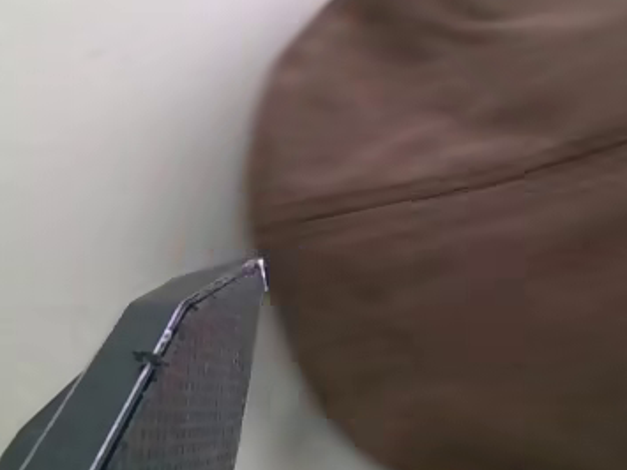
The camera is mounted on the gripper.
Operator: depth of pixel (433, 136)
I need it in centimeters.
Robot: The camera is 16.3 centimeters from pixel (433, 136).
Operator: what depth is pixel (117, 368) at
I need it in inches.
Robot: Roughly 2.7 inches.
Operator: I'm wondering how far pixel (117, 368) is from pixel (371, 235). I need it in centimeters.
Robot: ~9.7 centimeters
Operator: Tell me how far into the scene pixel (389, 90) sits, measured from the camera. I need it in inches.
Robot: I'd say 7.3 inches.
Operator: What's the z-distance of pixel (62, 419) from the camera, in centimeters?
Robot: Roughly 6.5 centimeters from the viewpoint.
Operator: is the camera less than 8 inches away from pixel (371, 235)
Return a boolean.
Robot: True
